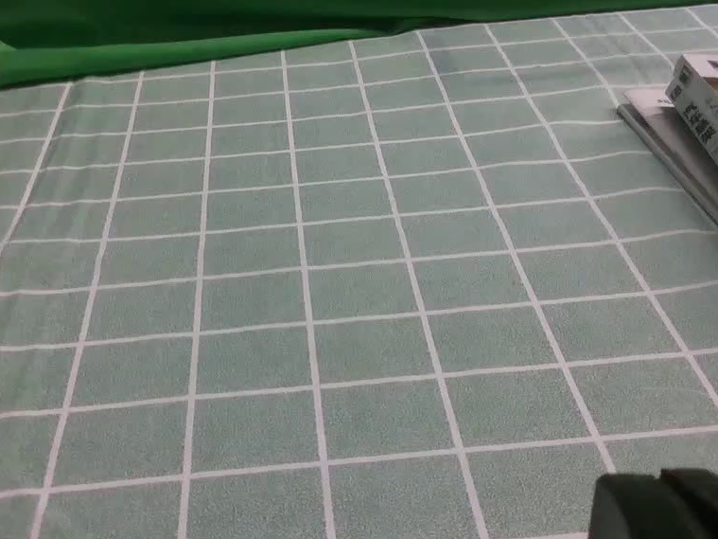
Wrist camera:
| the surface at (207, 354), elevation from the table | 0 mm. |
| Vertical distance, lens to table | 226 mm. |
